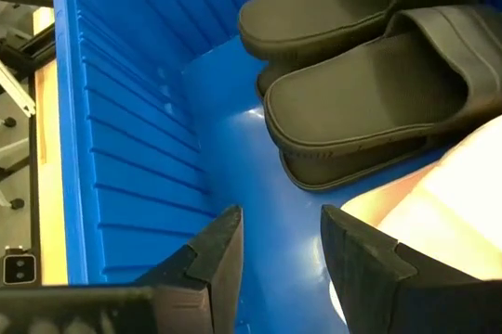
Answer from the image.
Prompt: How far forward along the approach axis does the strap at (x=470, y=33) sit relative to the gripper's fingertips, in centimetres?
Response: 15.4 centimetres

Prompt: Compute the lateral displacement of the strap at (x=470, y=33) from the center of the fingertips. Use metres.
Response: 0.151 metres to the right

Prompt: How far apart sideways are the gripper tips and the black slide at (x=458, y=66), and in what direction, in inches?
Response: 5.3 inches to the right

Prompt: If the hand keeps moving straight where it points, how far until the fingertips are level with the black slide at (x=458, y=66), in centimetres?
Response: 13.3 centimetres

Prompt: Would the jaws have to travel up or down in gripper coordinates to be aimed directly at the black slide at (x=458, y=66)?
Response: up

